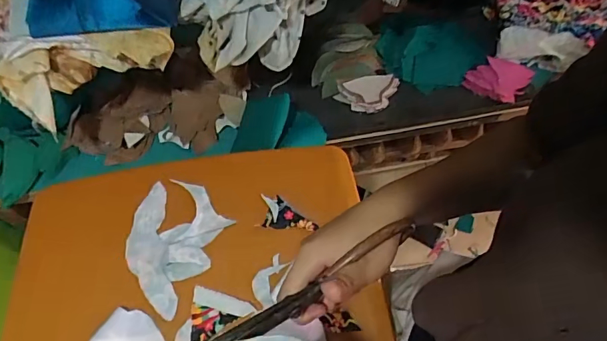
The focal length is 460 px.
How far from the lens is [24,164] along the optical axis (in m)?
0.803

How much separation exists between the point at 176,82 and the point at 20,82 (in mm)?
292

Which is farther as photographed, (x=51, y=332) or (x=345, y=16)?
(x=345, y=16)

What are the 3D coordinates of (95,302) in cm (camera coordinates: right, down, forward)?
(-28.9, 18.3, 63.6)

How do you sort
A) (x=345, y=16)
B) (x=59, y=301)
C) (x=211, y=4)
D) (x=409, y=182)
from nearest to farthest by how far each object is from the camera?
(x=409, y=182), (x=211, y=4), (x=59, y=301), (x=345, y=16)

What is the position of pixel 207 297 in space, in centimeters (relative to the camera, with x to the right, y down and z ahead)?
(-12.2, 16.1, 58.3)

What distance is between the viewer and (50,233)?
64.0cm

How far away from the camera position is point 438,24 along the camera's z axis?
86.3 cm

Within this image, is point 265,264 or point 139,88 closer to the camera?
point 265,264

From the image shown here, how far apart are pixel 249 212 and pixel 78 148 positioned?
0.375 meters

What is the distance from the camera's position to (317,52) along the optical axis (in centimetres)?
83.8

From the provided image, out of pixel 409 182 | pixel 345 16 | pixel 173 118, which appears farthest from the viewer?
pixel 345 16

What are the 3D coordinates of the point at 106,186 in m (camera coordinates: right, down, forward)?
(-0.291, 0.024, 0.676)

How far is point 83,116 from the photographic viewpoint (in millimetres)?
799

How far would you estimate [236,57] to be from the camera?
2.039 feet

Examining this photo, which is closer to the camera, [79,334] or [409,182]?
[409,182]

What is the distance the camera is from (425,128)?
829 millimetres

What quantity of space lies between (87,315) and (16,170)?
1.091 ft

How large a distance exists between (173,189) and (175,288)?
14.7cm

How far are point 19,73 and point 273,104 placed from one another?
35.2 centimetres

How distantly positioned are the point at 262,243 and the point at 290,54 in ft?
0.869

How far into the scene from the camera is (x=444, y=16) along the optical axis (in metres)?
0.894

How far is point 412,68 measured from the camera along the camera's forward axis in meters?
0.826
